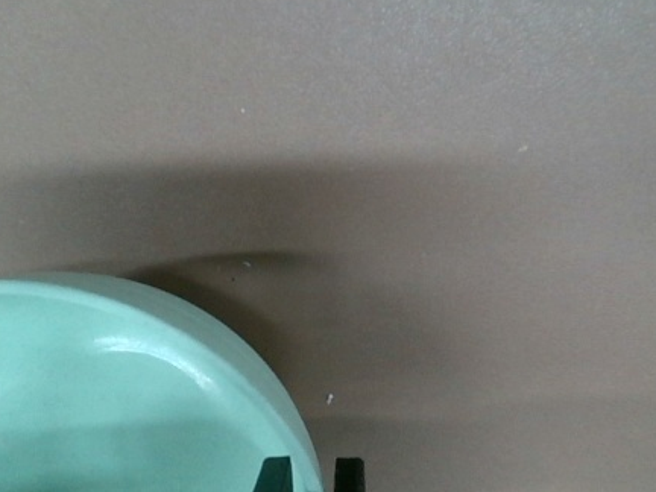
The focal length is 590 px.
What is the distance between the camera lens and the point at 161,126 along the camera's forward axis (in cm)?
15.7

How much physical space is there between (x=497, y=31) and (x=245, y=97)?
2.57 inches

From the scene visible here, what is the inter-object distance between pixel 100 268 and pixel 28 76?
0.05m

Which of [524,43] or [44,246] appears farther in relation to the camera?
[44,246]

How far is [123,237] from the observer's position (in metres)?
0.17

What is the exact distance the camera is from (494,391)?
16.9cm

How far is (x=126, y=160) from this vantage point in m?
0.16

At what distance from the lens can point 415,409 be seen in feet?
0.57

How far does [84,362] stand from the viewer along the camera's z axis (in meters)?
0.16

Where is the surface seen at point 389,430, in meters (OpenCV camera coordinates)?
(0.019, 0.056, 0.175)

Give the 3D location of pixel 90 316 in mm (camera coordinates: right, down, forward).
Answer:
(-63, 19, 158)

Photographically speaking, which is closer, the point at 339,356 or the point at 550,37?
the point at 550,37

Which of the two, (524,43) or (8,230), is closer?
(524,43)

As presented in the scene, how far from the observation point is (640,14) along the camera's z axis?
14.2 centimetres

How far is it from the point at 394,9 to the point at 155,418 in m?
0.13

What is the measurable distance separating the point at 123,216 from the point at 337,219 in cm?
5.9

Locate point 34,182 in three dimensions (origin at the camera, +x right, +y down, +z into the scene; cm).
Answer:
(-8.0, -1.7, 16.4)

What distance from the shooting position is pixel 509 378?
16.8 cm

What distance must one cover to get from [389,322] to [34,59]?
116 mm

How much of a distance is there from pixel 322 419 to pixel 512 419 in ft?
0.19

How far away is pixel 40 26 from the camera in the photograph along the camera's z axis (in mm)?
153
